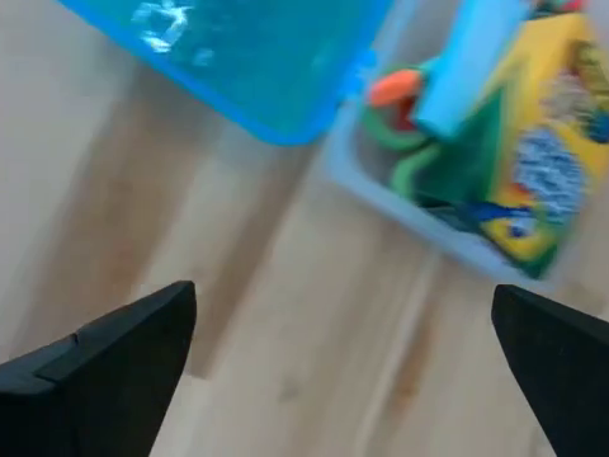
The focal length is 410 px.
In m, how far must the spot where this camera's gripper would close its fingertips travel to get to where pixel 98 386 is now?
0.064

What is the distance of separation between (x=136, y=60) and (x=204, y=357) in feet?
0.420

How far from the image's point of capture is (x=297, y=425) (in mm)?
187

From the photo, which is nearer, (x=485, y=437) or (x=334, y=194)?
(x=334, y=194)

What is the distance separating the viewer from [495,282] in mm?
225

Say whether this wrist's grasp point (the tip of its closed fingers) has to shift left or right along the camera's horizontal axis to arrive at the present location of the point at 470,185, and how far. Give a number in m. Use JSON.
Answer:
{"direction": "right", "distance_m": 0.055}

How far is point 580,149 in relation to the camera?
0.178 meters

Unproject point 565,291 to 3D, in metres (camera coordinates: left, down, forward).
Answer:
(-0.158, 0.038, 0.242)

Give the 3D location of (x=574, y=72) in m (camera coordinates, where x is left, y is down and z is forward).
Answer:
(-0.114, -0.066, 0.170)

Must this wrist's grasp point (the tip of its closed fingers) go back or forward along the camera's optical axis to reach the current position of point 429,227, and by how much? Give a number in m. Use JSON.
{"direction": "forward", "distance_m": 0.073}

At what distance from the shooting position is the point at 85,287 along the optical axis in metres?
0.163

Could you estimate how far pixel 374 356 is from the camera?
0.658 feet

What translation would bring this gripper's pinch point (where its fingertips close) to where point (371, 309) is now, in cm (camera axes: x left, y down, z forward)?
(-1.9, 1.9, 9.2)

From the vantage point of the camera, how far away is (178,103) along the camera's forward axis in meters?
0.177

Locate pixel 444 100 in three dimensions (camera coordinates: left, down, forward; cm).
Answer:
(-6.4, -5.8, 18.4)

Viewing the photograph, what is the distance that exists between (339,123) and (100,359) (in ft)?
0.455

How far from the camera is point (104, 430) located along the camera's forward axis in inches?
2.67

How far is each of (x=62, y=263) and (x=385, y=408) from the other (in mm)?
159

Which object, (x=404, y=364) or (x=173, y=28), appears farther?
(x=404, y=364)

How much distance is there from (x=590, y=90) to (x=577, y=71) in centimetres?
1.1

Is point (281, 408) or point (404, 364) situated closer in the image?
point (281, 408)

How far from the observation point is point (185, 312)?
10.0 cm

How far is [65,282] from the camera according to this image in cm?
16.1

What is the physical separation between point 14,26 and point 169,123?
2.57 inches

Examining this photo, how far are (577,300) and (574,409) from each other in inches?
7.99
